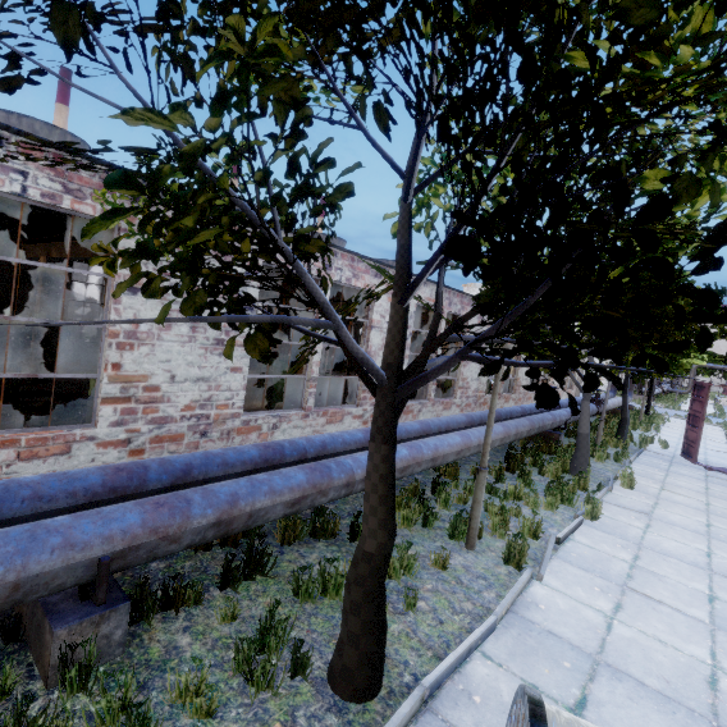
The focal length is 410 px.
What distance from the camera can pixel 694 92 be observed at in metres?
2.46

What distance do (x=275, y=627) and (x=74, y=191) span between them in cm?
606

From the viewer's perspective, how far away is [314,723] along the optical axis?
344 cm

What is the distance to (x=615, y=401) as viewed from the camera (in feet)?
78.7

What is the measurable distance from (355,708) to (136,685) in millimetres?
1855

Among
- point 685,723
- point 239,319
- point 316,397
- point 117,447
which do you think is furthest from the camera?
point 316,397

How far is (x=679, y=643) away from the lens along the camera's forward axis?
515 cm

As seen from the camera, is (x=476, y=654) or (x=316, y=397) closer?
(x=476, y=654)

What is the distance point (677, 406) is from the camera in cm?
4149

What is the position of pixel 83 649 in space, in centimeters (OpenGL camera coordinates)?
(-226, -230, -338)

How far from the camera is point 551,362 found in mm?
3396

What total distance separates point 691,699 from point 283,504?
15.3 ft

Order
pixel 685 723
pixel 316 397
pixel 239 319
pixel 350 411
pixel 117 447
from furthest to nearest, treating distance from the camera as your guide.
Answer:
pixel 316 397
pixel 350 411
pixel 117 447
pixel 685 723
pixel 239 319

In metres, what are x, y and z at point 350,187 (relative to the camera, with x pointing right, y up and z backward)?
(-0.09, 1.19, -2.71)

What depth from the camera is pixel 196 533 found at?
162 inches

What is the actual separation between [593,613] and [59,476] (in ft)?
21.6

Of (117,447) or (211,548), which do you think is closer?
(211,548)

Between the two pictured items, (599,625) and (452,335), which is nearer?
(452,335)

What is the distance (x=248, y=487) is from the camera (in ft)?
15.5

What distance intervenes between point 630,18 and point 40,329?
51.8 ft

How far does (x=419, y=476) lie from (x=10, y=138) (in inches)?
362

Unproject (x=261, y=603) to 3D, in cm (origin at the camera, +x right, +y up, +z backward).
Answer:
(-115, -270, -473)

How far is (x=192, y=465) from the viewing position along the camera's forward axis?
5210 mm
